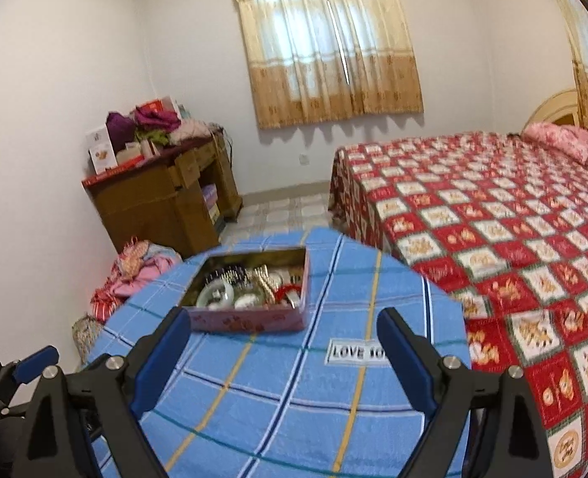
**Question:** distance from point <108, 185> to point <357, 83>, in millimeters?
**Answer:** 2016 mm.

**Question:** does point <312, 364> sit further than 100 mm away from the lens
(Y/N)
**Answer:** Y.

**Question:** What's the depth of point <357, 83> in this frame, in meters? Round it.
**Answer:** 1.85 m.

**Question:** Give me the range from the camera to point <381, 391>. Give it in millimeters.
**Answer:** 235 mm.

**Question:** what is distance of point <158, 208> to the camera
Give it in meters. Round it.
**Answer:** 1.22 m.

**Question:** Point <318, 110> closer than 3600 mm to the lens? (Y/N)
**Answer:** Y.

